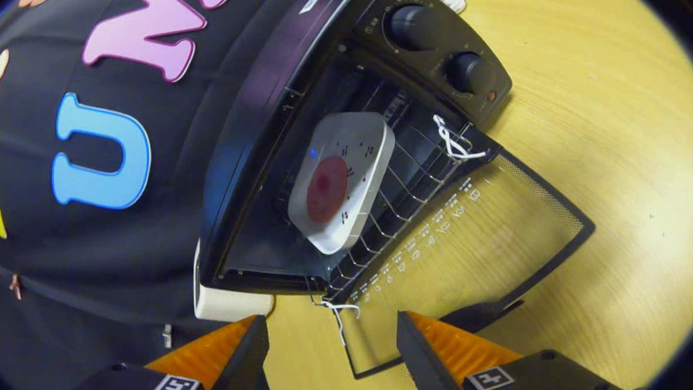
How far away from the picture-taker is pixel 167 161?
0.569 metres

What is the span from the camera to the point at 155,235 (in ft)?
2.120

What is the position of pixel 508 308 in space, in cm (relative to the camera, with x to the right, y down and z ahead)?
(13.4, 10.4, 17.9)

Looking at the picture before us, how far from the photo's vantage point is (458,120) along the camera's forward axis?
0.699ft

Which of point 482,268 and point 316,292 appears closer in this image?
point 482,268

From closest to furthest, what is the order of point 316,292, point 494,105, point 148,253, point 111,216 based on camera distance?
1. point 494,105
2. point 316,292
3. point 111,216
4. point 148,253

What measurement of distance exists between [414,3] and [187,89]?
0.563m

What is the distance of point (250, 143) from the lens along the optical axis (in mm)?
168

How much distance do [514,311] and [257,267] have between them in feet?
0.801

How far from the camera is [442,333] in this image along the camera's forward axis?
0.109 metres

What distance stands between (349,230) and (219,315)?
0.363m

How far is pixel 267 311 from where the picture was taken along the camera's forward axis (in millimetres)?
486

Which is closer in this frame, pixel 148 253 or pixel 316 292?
pixel 316 292

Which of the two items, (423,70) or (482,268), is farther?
(482,268)

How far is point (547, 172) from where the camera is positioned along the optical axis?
186mm

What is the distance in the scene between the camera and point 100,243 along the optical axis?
0.572m

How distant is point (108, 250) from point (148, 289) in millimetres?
192

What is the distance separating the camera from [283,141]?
0.164m

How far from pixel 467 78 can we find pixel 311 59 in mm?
111

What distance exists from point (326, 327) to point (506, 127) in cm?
36.7

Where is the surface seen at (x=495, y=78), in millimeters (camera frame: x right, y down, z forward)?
(116, -105, 175)

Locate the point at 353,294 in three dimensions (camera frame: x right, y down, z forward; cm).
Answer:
(1.0, 14.4, 33.1)

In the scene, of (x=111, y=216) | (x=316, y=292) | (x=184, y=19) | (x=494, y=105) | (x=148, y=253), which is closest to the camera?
(x=494, y=105)
